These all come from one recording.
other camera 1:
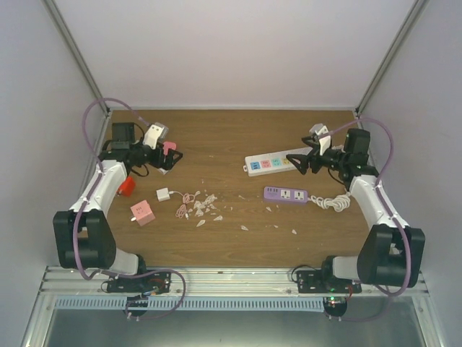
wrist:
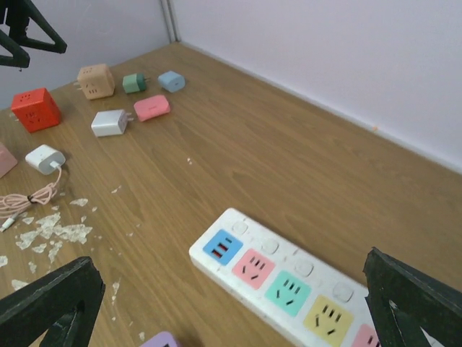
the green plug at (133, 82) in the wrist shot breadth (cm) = 5.0
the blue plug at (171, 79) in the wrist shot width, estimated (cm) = 5.2
